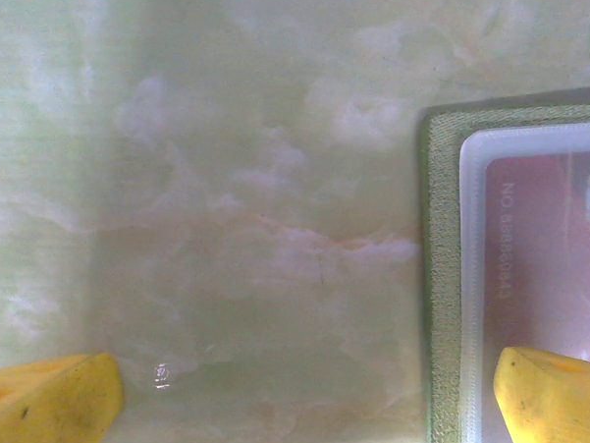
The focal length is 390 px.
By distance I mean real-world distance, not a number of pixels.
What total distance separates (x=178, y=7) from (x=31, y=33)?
0.031 m

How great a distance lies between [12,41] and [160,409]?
3.51 inches

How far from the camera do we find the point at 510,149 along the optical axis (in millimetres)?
91

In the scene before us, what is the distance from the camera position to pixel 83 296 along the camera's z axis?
8.9 centimetres

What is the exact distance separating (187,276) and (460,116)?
74 mm

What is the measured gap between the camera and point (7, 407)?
6.5cm

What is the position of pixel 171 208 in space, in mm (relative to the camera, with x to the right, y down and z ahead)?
(-28, -3, 88)

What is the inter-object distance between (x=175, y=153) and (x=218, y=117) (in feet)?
0.041

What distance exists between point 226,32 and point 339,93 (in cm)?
2.8

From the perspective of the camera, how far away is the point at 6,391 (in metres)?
0.069

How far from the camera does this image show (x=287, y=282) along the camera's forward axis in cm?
9.2

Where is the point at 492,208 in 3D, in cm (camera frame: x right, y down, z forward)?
(4.8, -0.3, 9.3)

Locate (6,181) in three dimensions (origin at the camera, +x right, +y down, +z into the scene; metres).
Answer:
(-0.064, -0.009, 0.085)

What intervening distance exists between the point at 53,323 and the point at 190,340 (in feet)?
0.105

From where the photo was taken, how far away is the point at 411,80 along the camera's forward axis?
8.8 centimetres

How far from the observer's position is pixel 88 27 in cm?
8.2

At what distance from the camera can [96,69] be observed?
8.3cm

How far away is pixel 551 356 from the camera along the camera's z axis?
83 millimetres
